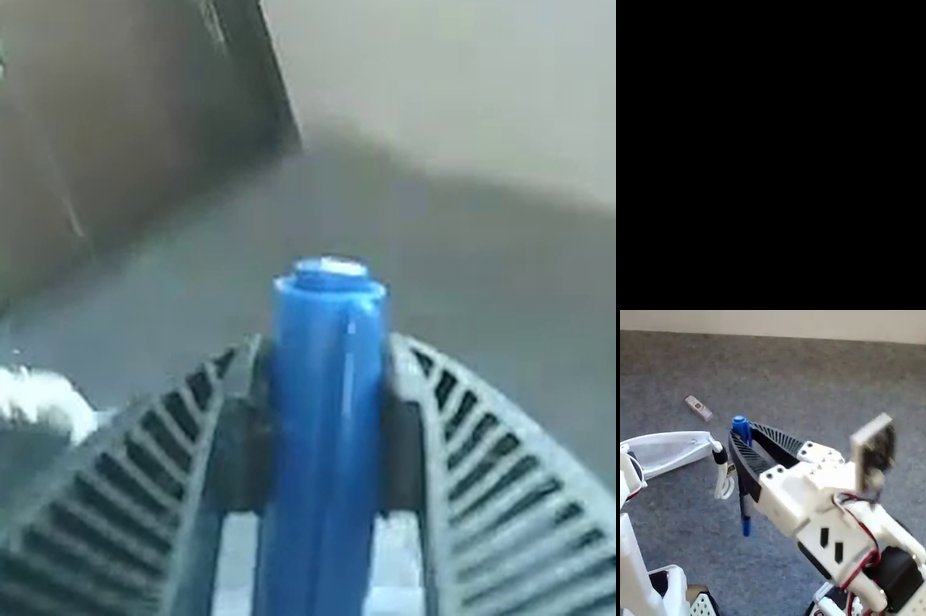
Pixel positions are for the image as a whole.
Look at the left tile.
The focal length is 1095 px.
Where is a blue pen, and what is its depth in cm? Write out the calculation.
Location: (317, 478)
Endpoints: (271, 498), (385, 506)
Size in pixels = √((385 − 271)² + (506 − 498)²) = 114 px
Physical size ≈ 1.3 cm
Depth = focal length × physical size / size in pixels = 1095 × 1.3 / 114 = 12.5 cm
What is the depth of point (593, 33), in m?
0.674
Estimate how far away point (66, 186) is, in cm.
81.4
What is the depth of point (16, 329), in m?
0.730
